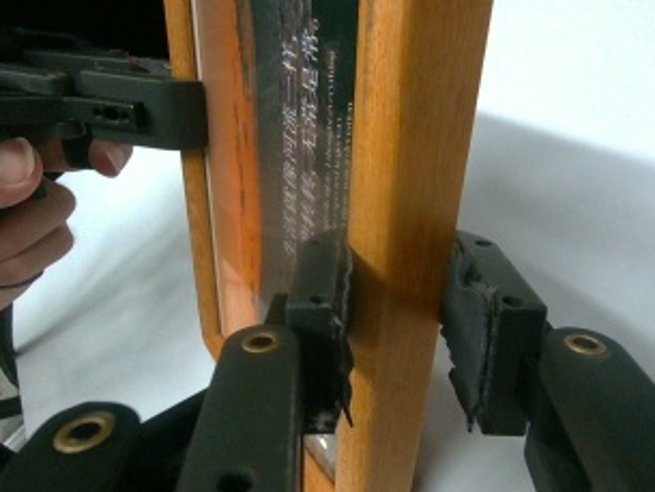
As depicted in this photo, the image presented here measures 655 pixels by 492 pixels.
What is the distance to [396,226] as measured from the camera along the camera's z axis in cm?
8.5

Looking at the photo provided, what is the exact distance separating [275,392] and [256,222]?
0.342 feet

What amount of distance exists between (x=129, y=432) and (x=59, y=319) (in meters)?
0.327

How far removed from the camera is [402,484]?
129 mm

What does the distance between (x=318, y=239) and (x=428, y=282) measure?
2.5cm

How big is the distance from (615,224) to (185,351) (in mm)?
213

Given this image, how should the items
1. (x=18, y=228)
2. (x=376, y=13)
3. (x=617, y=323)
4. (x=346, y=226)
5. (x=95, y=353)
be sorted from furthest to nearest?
1. (x=95, y=353)
2. (x=18, y=228)
3. (x=617, y=323)
4. (x=346, y=226)
5. (x=376, y=13)

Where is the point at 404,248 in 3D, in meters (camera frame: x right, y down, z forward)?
(0.015, 0.000, 0.088)

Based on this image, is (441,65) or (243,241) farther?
(243,241)

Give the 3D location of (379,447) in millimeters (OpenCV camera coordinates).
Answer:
(13, 49, 112)

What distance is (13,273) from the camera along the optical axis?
223mm

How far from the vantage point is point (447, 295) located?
0.094 m

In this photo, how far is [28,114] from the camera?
0.155 m

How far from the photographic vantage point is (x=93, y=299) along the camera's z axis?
331 mm

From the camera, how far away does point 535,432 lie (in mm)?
71

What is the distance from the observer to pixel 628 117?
0.195 meters

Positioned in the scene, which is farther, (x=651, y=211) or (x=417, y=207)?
(x=651, y=211)

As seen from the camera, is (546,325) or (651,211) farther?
(651,211)

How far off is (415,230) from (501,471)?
10.4 cm

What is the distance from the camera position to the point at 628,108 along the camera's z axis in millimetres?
197

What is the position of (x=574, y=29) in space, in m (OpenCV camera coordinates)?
(0.131, -0.115, 0.240)

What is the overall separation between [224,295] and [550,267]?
132mm

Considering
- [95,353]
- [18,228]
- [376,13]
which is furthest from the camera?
[95,353]
